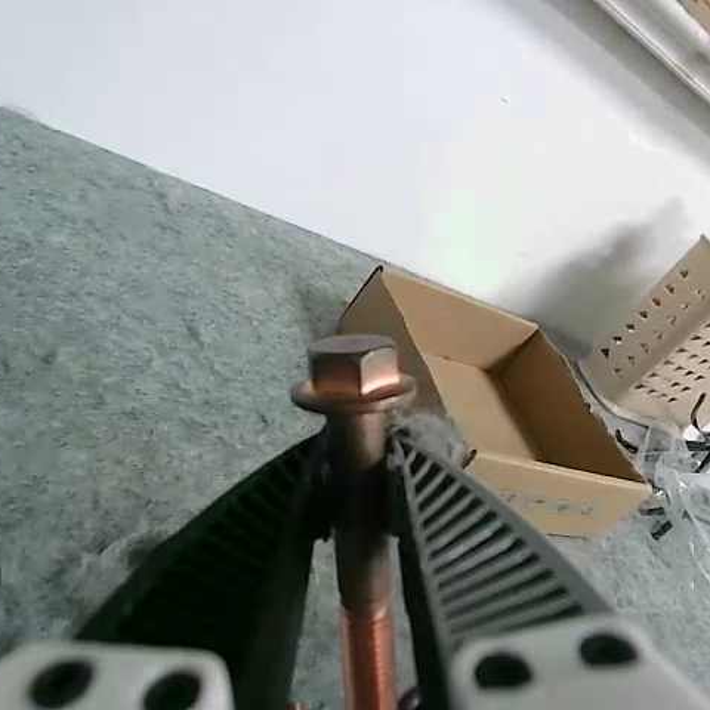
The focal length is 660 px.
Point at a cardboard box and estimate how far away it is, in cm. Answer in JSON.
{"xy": [484, 366], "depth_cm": 49.8}
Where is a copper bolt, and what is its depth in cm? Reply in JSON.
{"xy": [355, 383], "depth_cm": 11.7}
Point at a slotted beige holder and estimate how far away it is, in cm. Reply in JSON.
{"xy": [707, 333], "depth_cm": 61.6}
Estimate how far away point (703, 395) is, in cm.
68.1
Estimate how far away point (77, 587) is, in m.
0.21
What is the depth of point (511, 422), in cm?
46.2
